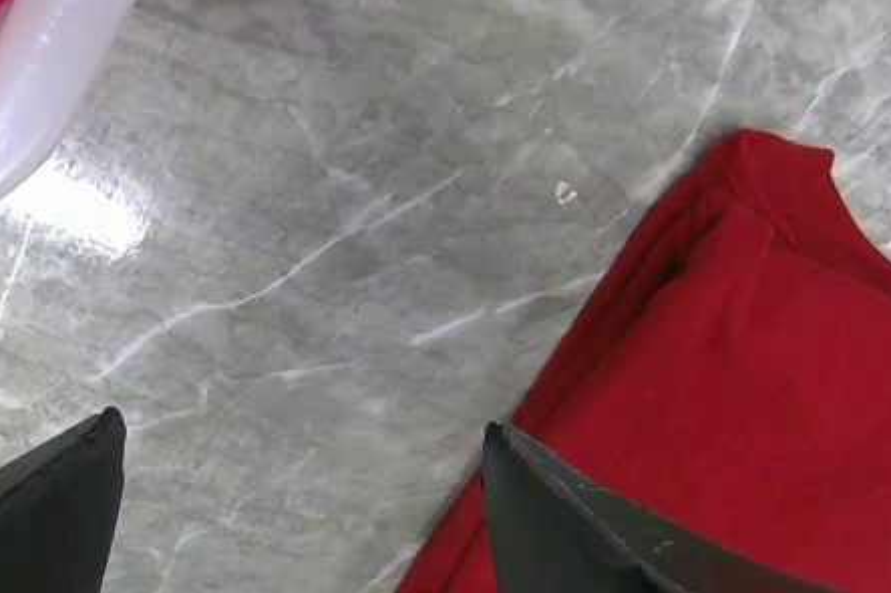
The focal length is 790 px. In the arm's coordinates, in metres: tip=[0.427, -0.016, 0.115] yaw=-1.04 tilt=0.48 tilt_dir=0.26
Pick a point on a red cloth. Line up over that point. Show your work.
Red cloth: pixel (753, 378)
Going straight down, the gripper lands at: (271, 265)
Error right in the image ≈ 0.163 m
Error up in the image ≈ -0.042 m
Image right, in the arm's axes = (cos(yaw), sin(yaw)) = (cos(-1.04), sin(-1.04)) = (0.506, -0.862)
Image up, in the arm's axes = (-sin(yaw), cos(yaw)) = (0.862, 0.506)
Move = error right * image right + error up * image up = 0.163 * (0.506, -0.862) + (-0.042) * (0.862, 0.506) = (0.046, -0.162) m
Goal = tip + move = (0.427, -0.016) + (0.046, -0.162) = (0.473, -0.178) m
Distance to move = sqrt(0.046^2 + (-0.162)^2) = 0.168 m
Lined up to begin with (within 0.02 m)? 0.168 >= 0.02, so no
